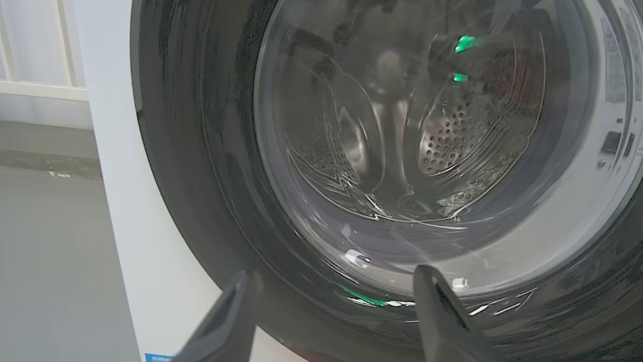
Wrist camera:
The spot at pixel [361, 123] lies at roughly 37.6 cm from the camera.
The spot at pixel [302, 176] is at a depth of 38.1 cm.
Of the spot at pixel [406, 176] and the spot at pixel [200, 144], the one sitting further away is the spot at pixel [406, 176].
